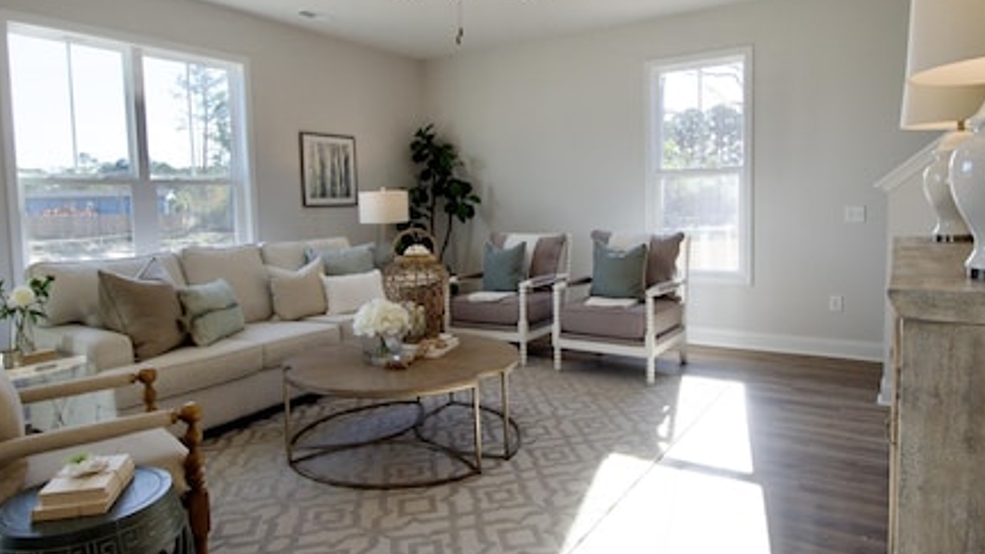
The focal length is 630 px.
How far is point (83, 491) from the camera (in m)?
1.525
